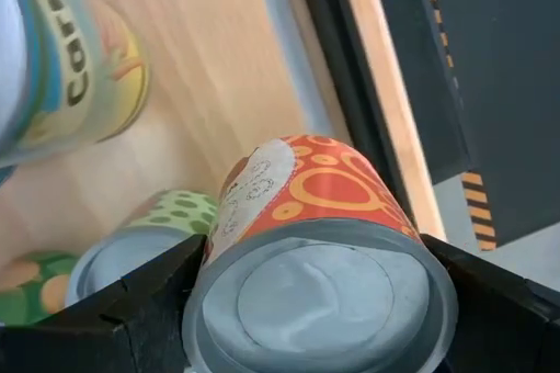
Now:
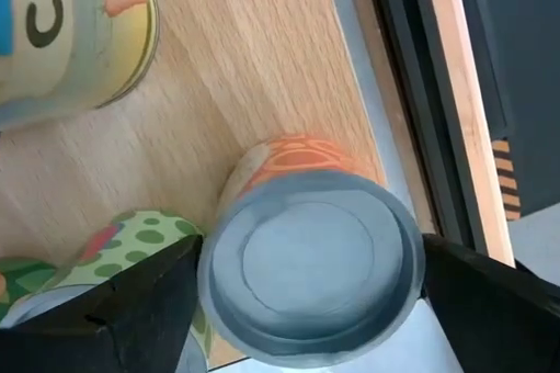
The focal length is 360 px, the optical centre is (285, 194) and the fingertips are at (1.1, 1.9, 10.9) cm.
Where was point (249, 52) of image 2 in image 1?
[220, 101]
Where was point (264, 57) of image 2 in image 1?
[232, 105]
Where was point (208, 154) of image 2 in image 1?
[186, 176]
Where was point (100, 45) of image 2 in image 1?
[107, 100]
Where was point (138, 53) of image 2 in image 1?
[133, 103]
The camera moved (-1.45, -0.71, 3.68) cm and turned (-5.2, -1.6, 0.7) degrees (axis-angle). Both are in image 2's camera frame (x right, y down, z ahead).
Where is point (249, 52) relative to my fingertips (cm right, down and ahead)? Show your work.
Same point in image 1: (220, 101)
Lens distortion: small
Corrected for the turn = (220, 101) rotated by (5.2, 1.6, -0.7) degrees = (227, 67)
Shift in x = 227 - 249 = -22 px
Pixels from centre = 227 - 285 = -58 px
Depth = (focal length · move right - pixels from centre · move ahead) / shift = (360 · (-1.45) - (-58) · 3.68) / (-22) = (-522 - (-213.44)) / (-22) = -308.56 / (-22) = 14.0 cm
Right of the camera = (x - centre x) · depth / focal length = (249 - 285) · 14.0 / 360 = -1.4 cm
Down from the camera = (y - centre y) · depth / focal length = (52 - 194) · 14.0 / 360 = -5.5 cm
From the fingertips = (right, down, depth) - fingertips = (-1.4, -5.5, 14.0) - (1.1, 1.9, 10.9) = (-2.5, -7.4, 3.1) cm
Is that point where the fingertips would close? no
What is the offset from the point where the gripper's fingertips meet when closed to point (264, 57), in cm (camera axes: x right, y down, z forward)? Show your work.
Same point in image 1: (232, 105)
Lens distortion: small
Corrected for the turn = (232, 105) rotated by (5.2, 1.6, -0.7) degrees = (240, 70)
Shift in x = 240 - 264 = -24 px
Pixels from centre = 240 - 285 = -45 px
Depth = (focal length · move right - pixels from centre · move ahead) / shift = (360 · (-1.45) - (-45) · 3.68) / (-24) = (-522 - (-165.6)) / (-24) = -356.4 / (-24) = 14.8 cm
Right of the camera = (x - centre x) · depth / focal length = (264 - 285) · 14.8 / 360 = -0.9 cm
Down from the camera = (y - centre y) · depth / focal length = (57 - 194) · 14.8 / 360 = -5.6 cm
From the fingertips = (right, down, depth) - fingertips = (-0.9, -5.6, 14.8) - (1.1, 1.9, 10.9) = (-2.0, -7.5, 3.9) cm
Is that point where the fingertips would close? no
